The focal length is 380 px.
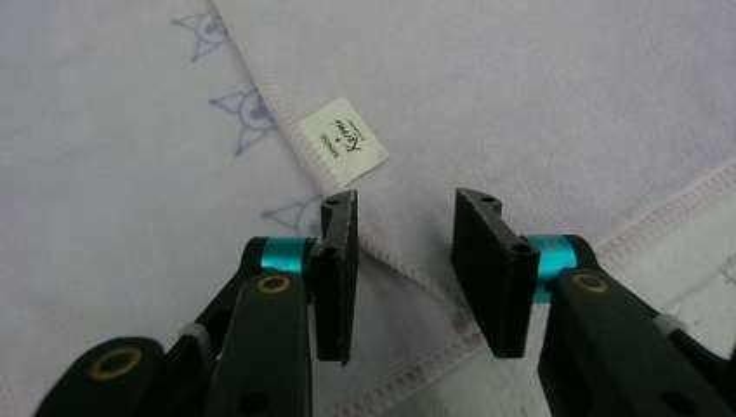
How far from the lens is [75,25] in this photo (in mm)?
203

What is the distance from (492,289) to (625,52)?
0.492 feet

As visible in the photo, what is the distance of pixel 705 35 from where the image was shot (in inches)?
6.44

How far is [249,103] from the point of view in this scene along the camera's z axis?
0.588 ft

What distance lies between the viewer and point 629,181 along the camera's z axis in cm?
14.4

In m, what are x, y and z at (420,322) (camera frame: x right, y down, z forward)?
(0.017, 0.035, 0.117)

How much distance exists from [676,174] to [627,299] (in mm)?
111

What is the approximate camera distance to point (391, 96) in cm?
17.3

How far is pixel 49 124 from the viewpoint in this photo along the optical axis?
0.184 metres

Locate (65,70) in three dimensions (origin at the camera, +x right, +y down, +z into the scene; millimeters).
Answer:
(-157, -72, 195)

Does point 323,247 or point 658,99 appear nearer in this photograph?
point 323,247

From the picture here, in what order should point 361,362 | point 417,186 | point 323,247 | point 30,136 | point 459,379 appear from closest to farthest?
1. point 323,247
2. point 459,379
3. point 361,362
4. point 417,186
5. point 30,136

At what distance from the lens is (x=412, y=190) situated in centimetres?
15.3

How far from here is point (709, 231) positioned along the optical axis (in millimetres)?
133

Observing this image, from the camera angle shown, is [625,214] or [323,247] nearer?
[323,247]

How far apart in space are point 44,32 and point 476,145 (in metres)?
0.233

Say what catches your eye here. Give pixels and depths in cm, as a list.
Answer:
- white label (346,138): 16.5 cm

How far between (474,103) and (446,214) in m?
0.057
